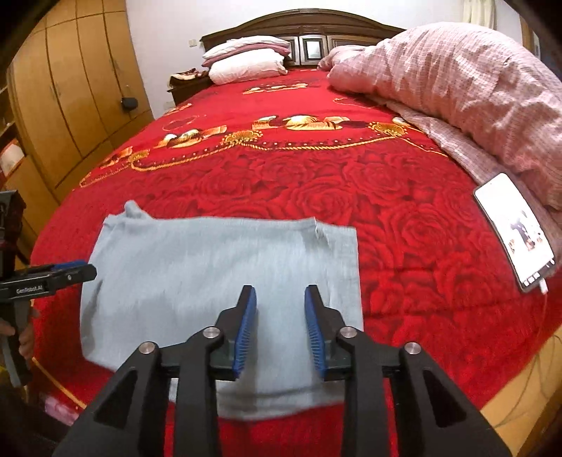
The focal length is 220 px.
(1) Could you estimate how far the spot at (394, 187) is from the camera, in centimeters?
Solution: around 23.4cm
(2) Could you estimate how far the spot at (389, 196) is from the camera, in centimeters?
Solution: around 22.3cm
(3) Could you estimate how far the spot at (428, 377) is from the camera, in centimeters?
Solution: around 5.0cm
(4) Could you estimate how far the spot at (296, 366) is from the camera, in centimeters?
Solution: around 11.0cm
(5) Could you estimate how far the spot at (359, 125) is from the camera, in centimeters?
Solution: around 36.7cm
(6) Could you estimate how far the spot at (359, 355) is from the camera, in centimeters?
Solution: around 6.3cm
